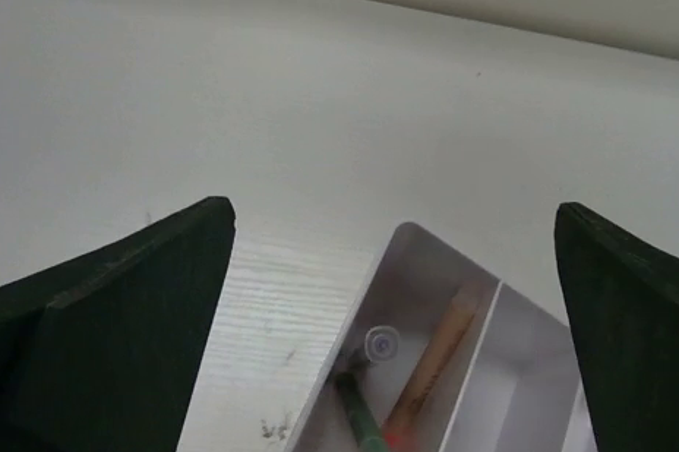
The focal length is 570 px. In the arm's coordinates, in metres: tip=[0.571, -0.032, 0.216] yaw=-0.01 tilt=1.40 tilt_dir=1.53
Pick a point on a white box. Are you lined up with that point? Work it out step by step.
White box: at (536, 372)
Spot straight below the gripper: (367, 272)
Error right in the picture ≈ 0.099 m
Error up in the picture ≈ -0.016 m
Picture right, in the arm's axes = (cos(yaw), sin(yaw)) = (cos(-0.01), sin(-0.01)) = (1.000, -0.010)
Picture up, in the arm's axes = (-sin(yaw), cos(yaw)) = (0.010, 1.000)
Move = error right × picture right + error up × picture up = 0.099 × (1.000, -0.010) + (-0.016) × (0.010, 1.000) = (0.099, -0.017) m
Goal = tip + move = (0.571, -0.032) + (0.099, -0.017) = (0.670, -0.049) m
Length of the move = √(0.099² + (-0.017)²) = 0.100 m
Lined up (within 0.02 m)? 0.100 ≥ 0.02, so no
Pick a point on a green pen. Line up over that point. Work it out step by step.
Green pen: at (366, 430)
Spot straight below the gripper: (367, 272)
Error right in the picture ≈ 0.008 m
Error up in the picture ≈ -0.046 m
Picture right, in the arm's axes = (cos(yaw), sin(yaw)) = (cos(-0.01), sin(-0.01)) = (1.000, -0.010)
Picture up, in the arm's axes = (-sin(yaw), cos(yaw)) = (0.010, 1.000)
Move = error right × picture right + error up × picture up = 0.008 × (1.000, -0.010) + (-0.046) × (0.010, 1.000) = (0.008, -0.046) m
Goal = tip + move = (0.571, -0.032) + (0.008, -0.046) = (0.579, -0.078) m
Length of the move = √(0.008² + (-0.046)²) = 0.047 m
Lined up before moving (within 0.02 m)? 0.047 ≥ 0.02, so no
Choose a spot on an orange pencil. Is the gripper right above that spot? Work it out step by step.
Orange pencil: at (439, 350)
Spot straight below the gripper: (367, 272)
Error right in the picture ≈ 0.035 m
Error up in the picture ≈ -0.017 m
Picture right, in the arm's axes = (cos(yaw), sin(yaw)) = (cos(-0.01), sin(-0.01)) = (1.000, -0.010)
Picture up, in the arm's axes = (-sin(yaw), cos(yaw)) = (0.010, 1.000)
Move = error right × picture right + error up × picture up = 0.035 × (1.000, -0.010) + (-0.017) × (0.010, 1.000) = (0.035, -0.017) m
Goal = tip + move = (0.571, -0.032) + (0.035, -0.017) = (0.606, -0.049) m
Length of the move = √(0.035² + (-0.017)²) = 0.039 m
Lined up (within 0.02 m)? 0.039 ≥ 0.02, so no
